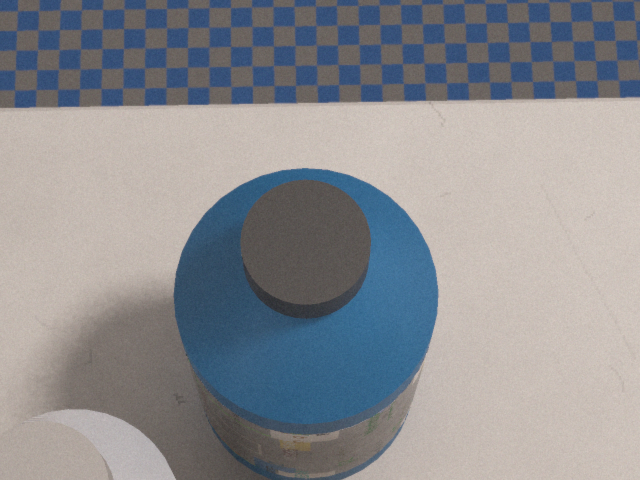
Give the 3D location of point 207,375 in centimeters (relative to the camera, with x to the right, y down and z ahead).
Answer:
(-2.8, 3.4, 41.0)

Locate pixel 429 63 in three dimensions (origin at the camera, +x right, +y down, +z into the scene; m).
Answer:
(0.097, -0.156, 1.444)

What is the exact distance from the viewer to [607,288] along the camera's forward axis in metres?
0.526

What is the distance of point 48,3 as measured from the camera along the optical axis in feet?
4.787

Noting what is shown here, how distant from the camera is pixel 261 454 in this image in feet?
1.531

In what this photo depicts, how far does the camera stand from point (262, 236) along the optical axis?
0.374 metres

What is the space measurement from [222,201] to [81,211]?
12.2cm

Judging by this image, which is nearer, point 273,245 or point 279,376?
point 273,245

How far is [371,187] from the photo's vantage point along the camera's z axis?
424 mm

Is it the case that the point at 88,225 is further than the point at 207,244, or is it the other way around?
the point at 88,225

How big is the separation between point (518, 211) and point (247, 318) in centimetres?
16.5

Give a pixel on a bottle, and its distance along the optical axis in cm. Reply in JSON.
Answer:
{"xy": [306, 321], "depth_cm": 38.7}

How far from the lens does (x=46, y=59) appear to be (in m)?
1.443

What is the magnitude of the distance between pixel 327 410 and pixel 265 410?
0.015 meters

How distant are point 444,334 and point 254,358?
0.135 meters

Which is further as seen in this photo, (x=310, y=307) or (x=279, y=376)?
(x=279, y=376)

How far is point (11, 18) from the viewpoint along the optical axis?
1.455 m

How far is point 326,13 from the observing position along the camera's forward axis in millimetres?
1458
